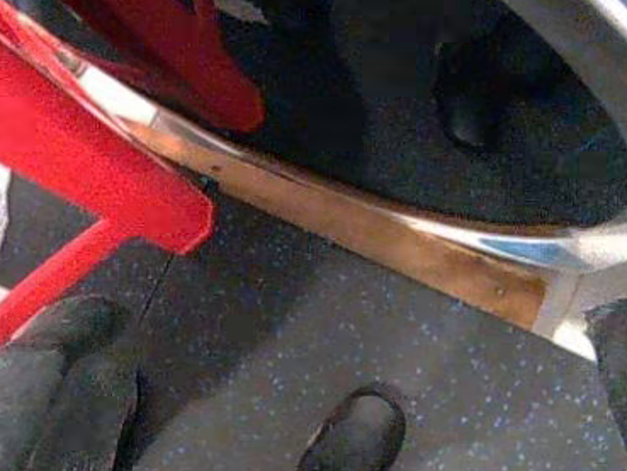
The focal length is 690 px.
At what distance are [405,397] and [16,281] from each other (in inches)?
17.46

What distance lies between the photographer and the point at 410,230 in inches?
29.51

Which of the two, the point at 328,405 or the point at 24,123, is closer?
the point at 24,123

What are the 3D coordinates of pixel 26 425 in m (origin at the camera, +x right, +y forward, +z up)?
(-0.027, 0.060, -0.018)

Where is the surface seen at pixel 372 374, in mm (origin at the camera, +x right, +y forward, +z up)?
(56, 664, -136)

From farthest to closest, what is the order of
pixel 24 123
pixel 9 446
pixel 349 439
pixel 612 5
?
pixel 349 439
pixel 24 123
pixel 612 5
pixel 9 446

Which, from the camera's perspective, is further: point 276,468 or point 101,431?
point 276,468

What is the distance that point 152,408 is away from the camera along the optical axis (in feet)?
2.26

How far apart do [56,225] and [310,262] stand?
0.961 ft

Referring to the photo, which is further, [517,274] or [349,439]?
[517,274]

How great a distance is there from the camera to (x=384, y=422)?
63.8cm

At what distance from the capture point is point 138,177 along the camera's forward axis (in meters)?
0.53

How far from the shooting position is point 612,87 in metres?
0.26

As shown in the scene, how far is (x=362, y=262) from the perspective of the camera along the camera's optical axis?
69.1 centimetres

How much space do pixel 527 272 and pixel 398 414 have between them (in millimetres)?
208

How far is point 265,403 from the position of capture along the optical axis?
672 mm

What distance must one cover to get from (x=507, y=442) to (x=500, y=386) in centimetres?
5.1

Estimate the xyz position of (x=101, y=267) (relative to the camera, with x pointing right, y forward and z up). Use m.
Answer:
(-0.232, 0.730, -0.036)

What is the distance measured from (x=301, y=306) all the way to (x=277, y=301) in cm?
2.5

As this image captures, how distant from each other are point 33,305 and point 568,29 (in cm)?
47.2

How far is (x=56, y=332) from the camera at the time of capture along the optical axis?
7.4 cm

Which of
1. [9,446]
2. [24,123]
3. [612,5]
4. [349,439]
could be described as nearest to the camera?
[9,446]

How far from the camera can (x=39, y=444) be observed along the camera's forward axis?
6.0cm
